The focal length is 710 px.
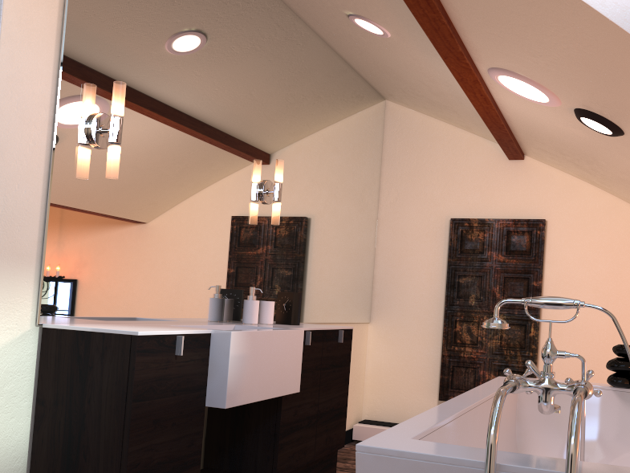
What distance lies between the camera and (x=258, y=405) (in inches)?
121

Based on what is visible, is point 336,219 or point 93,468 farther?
point 336,219

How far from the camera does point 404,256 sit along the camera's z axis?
5152 millimetres

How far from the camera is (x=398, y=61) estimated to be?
13.0 ft

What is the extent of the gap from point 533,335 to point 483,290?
17.7 inches

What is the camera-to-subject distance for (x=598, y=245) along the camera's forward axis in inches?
183

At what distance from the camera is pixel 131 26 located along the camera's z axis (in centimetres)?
267

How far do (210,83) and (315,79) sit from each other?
115cm

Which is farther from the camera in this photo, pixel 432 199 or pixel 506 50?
pixel 432 199

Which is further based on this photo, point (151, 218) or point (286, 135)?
point (286, 135)

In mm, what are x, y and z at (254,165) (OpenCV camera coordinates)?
(-293, -343, 3516)

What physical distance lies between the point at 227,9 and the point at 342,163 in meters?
1.52

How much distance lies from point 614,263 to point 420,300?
1.33 metres

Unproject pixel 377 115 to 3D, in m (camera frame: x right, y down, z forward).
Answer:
(0.46, -0.88, 5.22)

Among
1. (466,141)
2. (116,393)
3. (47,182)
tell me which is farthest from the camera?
(466,141)

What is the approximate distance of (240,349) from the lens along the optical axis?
2.52 metres

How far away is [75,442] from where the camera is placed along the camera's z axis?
2161 mm

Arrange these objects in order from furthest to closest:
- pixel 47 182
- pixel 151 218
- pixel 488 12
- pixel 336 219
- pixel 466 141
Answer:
pixel 466 141, pixel 336 219, pixel 151 218, pixel 488 12, pixel 47 182

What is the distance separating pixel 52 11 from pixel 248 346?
1275 mm

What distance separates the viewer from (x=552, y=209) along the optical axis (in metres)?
4.79

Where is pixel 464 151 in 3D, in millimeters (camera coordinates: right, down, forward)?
(1066, -605, 5093)

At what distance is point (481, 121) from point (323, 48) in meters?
1.09

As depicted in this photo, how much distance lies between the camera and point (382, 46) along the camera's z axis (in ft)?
12.4
